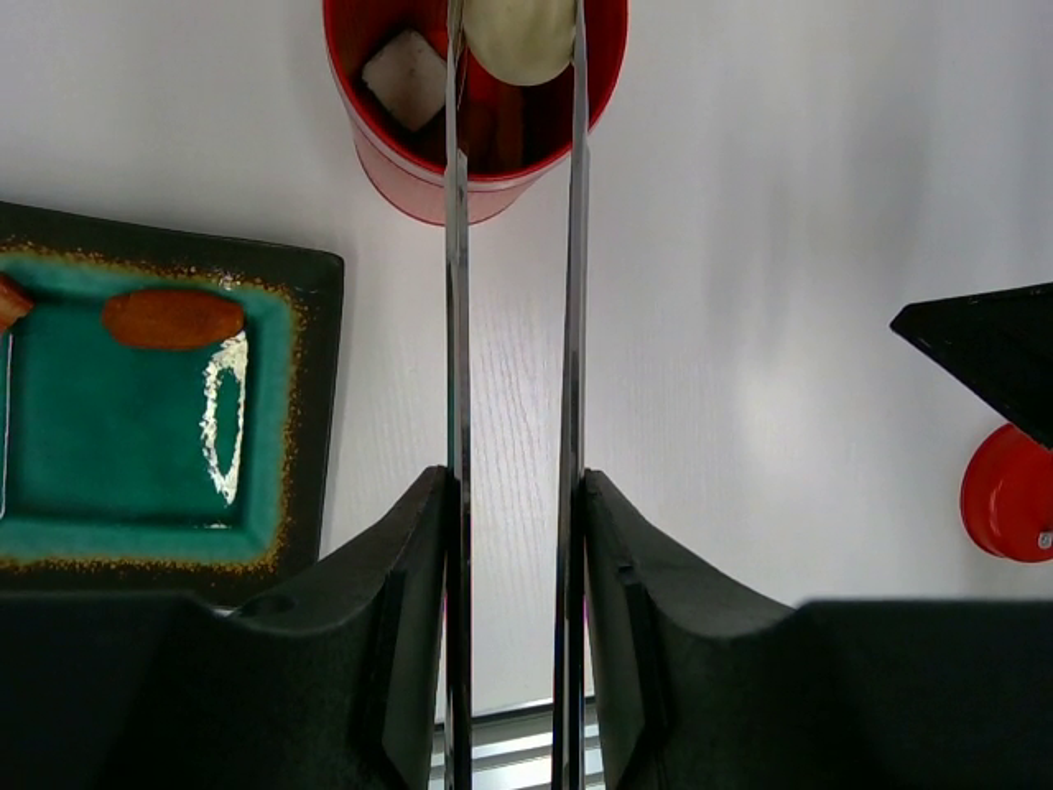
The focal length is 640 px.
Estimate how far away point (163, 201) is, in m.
0.339
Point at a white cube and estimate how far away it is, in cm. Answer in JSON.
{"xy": [407, 74], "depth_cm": 33.0}
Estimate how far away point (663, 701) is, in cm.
6.7
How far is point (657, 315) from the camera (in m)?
0.405
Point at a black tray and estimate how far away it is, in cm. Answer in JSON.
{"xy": [318, 413], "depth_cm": 35.3}
